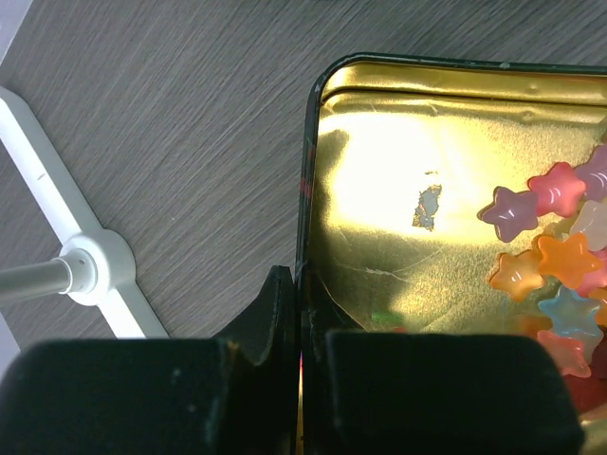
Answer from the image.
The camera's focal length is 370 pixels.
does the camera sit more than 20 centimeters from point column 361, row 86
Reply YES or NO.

NO

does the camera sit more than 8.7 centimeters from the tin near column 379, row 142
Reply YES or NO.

YES

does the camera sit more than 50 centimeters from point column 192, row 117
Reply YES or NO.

NO

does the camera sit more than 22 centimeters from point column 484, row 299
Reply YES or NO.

NO

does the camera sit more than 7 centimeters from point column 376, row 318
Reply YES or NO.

YES

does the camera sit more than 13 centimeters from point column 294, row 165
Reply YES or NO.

YES

